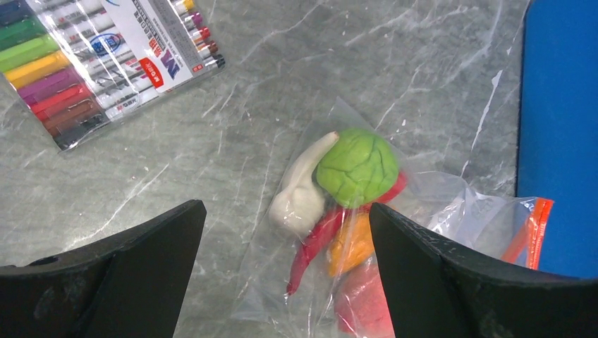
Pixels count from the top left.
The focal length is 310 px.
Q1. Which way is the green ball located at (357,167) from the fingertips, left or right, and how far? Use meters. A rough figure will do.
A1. 0.05 right

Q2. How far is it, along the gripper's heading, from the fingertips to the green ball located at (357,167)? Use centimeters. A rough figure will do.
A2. 7

